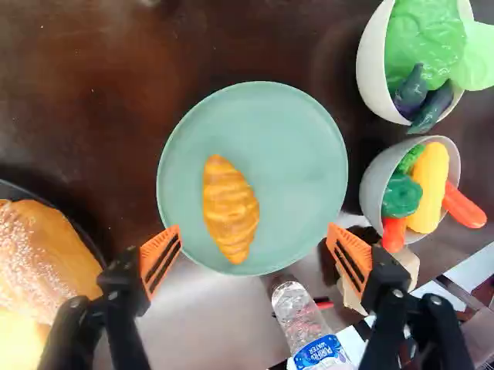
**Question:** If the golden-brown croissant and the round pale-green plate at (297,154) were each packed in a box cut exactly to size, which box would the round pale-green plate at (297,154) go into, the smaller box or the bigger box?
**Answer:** The bigger box.

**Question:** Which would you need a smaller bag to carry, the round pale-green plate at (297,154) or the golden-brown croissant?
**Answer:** The golden-brown croissant.

